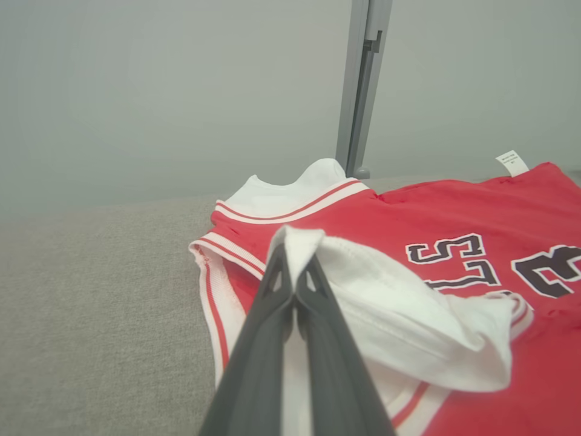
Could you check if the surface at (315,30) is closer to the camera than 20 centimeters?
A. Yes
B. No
B
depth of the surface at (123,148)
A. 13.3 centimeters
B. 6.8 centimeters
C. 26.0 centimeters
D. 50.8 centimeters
D
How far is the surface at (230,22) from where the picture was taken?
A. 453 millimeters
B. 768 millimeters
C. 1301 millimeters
A
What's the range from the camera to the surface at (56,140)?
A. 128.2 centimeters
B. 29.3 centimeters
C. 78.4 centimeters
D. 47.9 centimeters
D
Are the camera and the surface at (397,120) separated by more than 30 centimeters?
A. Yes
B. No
A
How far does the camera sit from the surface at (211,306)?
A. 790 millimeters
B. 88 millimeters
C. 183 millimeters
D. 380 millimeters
C
